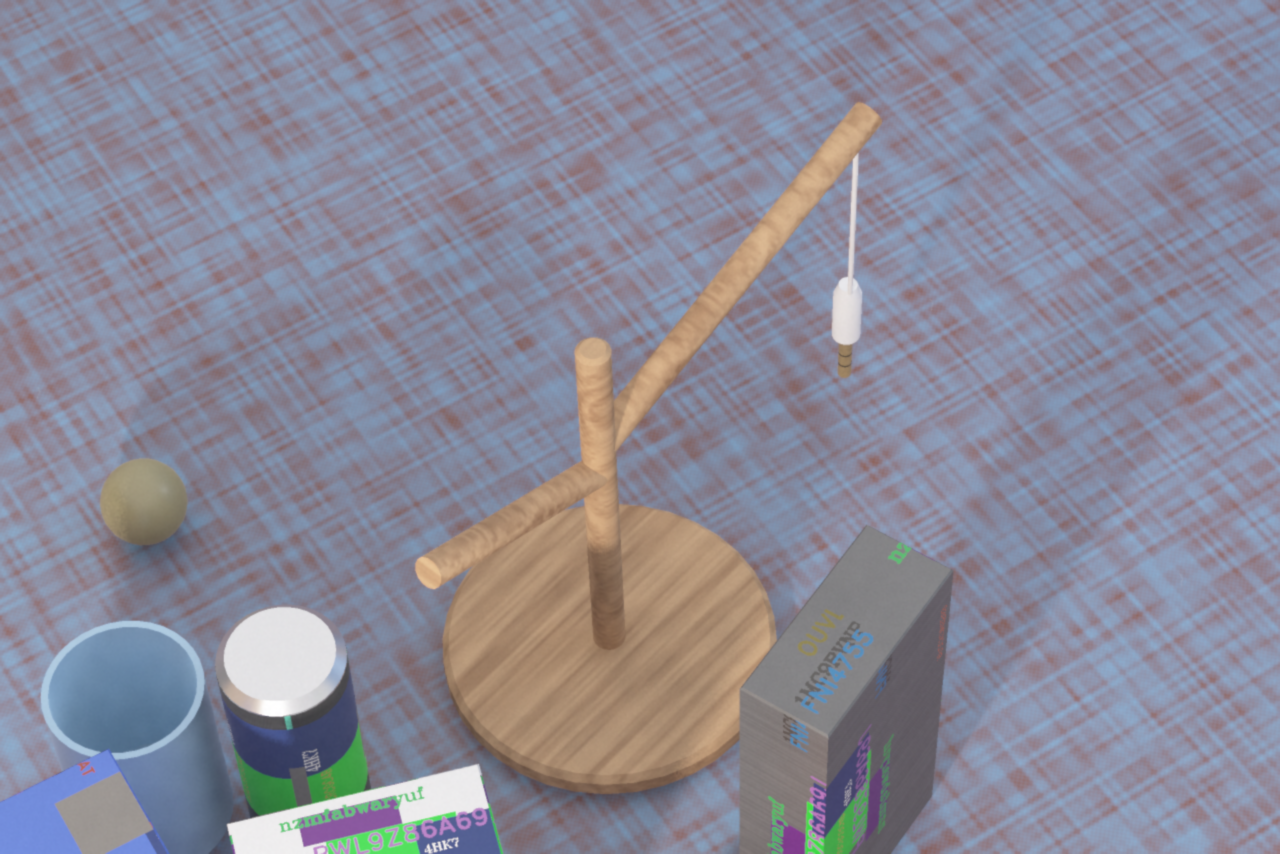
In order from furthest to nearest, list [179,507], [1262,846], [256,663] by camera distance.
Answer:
1. [179,507]
2. [1262,846]
3. [256,663]

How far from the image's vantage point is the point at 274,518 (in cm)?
150.2

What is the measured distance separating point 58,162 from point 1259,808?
26.81 inches

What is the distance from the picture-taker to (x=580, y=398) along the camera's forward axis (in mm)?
1295

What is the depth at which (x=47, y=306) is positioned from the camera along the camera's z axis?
1581 mm

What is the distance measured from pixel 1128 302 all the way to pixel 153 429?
47.3 centimetres

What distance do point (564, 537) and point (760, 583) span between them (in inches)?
3.63

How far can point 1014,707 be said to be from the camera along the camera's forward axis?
143.0 centimetres

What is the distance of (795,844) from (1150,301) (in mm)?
397

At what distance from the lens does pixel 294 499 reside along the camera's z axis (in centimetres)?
150.8

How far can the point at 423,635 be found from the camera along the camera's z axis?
1461 millimetres

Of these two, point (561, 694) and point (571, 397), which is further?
point (571, 397)

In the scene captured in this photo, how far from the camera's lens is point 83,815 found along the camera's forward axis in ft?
4.04

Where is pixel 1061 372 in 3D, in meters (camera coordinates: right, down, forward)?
(0.201, -0.026, 1.542)

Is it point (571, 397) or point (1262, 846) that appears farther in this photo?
point (571, 397)

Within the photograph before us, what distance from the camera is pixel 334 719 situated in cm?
130.5

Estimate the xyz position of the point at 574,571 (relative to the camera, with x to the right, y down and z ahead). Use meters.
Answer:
(-0.030, 0.065, 1.463)
